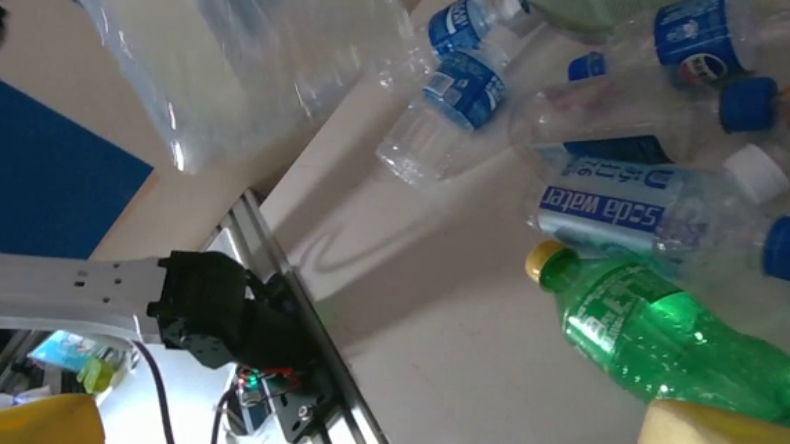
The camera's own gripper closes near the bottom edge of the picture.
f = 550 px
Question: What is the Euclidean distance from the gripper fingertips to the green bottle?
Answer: I'd put it at 22.4 centimeters.

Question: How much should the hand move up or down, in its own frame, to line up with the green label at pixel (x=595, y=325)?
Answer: You'd move 10.3 centimeters down.

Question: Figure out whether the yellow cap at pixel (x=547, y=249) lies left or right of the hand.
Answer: Right for the yellow cap at pixel (x=547, y=249).

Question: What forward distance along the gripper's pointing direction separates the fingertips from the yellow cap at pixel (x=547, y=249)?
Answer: About 23.8 centimeters.

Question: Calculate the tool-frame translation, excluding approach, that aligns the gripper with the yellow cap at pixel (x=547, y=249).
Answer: Shift 11.4 centimeters right and 9.6 centimeters down.

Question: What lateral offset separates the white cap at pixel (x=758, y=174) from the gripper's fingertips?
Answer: Approximately 20.5 centimeters right.

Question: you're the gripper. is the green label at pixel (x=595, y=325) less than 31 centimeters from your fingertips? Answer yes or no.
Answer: Yes

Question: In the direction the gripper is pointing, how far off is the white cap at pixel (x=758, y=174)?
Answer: Looks like 20.0 centimeters.

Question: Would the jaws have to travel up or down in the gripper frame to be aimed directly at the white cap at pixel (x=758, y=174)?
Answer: Move down.

